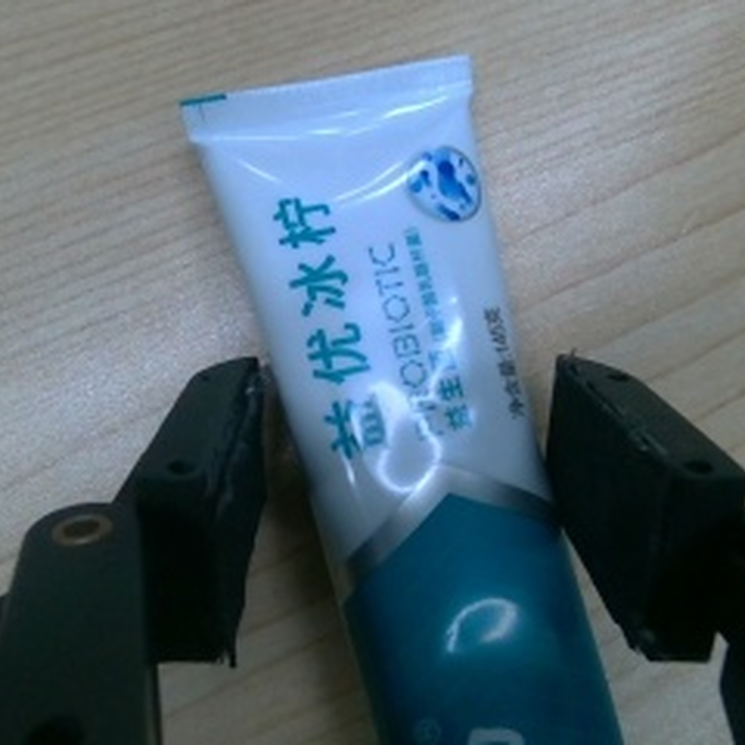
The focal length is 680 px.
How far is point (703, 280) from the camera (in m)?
0.11
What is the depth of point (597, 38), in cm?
11.5
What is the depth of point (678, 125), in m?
0.11
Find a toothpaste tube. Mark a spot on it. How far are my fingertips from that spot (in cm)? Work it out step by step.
Where the fingertips would meet: at (393, 417), depth ≈ 11.4 cm
Toothpaste tube: at (408, 408), depth ≈ 9.4 cm
Ahead = object depth - fingertip depth = 9.4 - 11.4 = -2.0 cm
Right of the fingertips ≈ 0.0 cm
Down from the fingertips ≈ -0.3 cm
Distance = √(ahead² + right² + down²) = √((-2.0)² + 0.0² + (-0.3)²) = 2.0 cm
